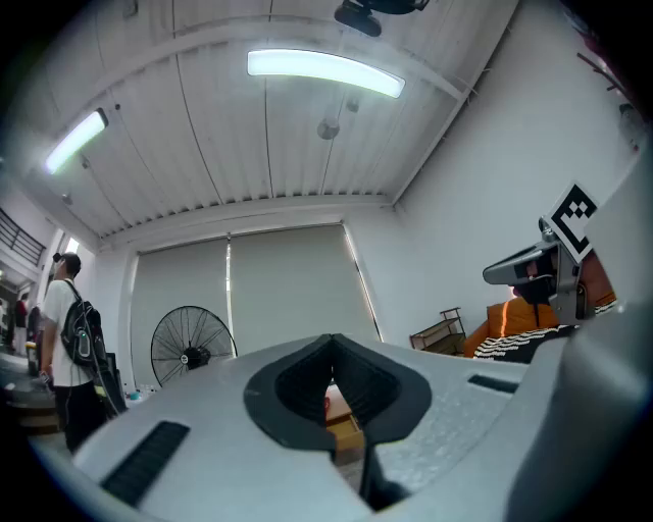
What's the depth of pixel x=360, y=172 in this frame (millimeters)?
2095 millimeters
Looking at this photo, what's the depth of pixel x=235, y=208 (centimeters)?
193.5 centimeters
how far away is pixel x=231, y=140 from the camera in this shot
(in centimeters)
119.5 centimeters
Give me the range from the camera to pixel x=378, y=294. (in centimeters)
190.0 centimeters
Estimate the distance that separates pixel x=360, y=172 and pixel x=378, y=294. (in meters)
1.765 meters
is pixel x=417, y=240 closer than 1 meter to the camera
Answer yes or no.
No
